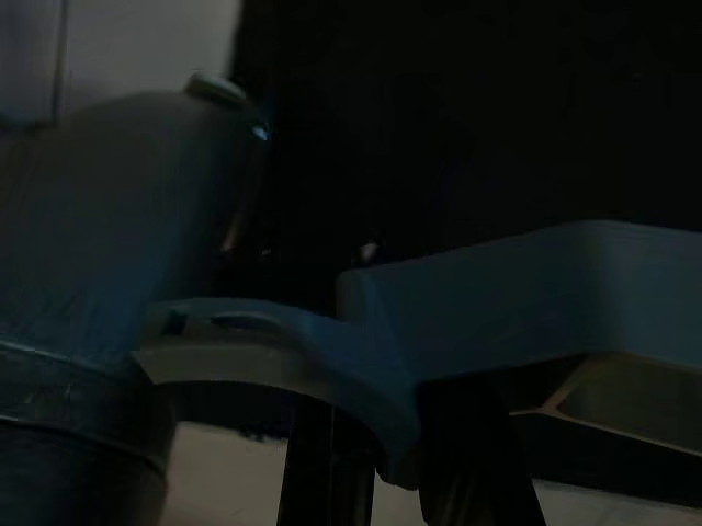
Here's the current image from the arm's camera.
distance camera to pixel [668, 336] (cm) ... 7.6
Distance (pixel [296, 356], pixel [612, 304]) (cm) ... 5.6
pixel [612, 304] distance from viewpoint (cm) ... 7.9
pixel [421, 287] depth value (cm) ... 8.8
farther item, pixel [296, 356] vs pixel [550, 392] ... pixel [550, 392]
